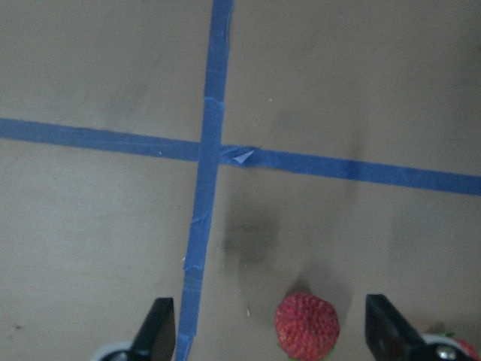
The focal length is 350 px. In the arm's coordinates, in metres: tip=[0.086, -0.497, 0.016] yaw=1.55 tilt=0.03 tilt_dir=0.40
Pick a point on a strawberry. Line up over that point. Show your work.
Strawberry: at (306, 319)
Where the gripper would land: (264, 283)
Gap right in the picture: about 0.018 m
Gap up in the picture: about -0.008 m
Picture right, in the arm's axes = (cos(yaw), sin(yaw)) = (cos(1.55), sin(1.55)) = (0.021, 1.000)
Picture up, in the arm's axes = (-sin(yaw), cos(yaw)) = (-1.000, 0.021)
Move = gap right * picture right + gap up * picture up = 0.018 * (0.021, 1.000) + (-0.008) * (-1.000, 0.021) = (0.008, 0.018) m
Goal = tip + move = (0.086, -0.497) + (0.008, 0.018) = (0.094, -0.479) m
Distance to move = sqrt(0.008^2 + 0.018^2) = 0.01970 m
Lined up already (within 0.02 m)? 0.01970 < 0.02, so yes
